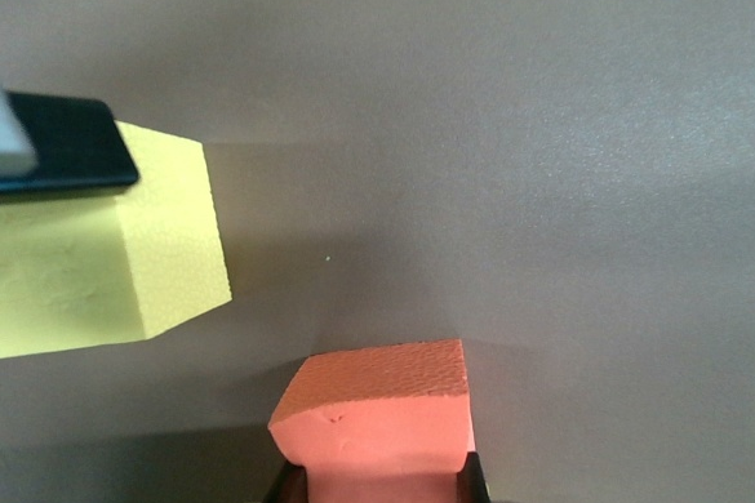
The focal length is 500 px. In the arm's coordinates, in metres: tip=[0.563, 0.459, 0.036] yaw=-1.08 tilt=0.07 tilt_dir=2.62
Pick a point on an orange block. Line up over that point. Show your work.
Orange block: pixel (374, 428)
Going straight down, the gripper lands at: (383, 476)
Offset right in the picture ≈ 0.001 m
Offset up in the picture ≈ 0.027 m
Picture right, in the arm's axes = (cos(yaw), sin(yaw)) = (cos(-1.08), sin(-1.08)) = (0.471, -0.882)
Picture up, in the arm's axes = (-sin(yaw), cos(yaw)) = (0.882, 0.471)
Move = offset right × picture right + offset up × picture up = 0.001 × (0.471, -0.882) + 0.027 × (0.882, 0.471) = (0.024, 0.012) m
New position = tip + move = (0.563, 0.459) + (0.024, 0.012) = (0.587, 0.471) m
Distance to move = √(0.024² + 0.012²) = 0.027 m
Lined up before the move (within 0.02 m)? 0.027 ≥ 0.02, so no
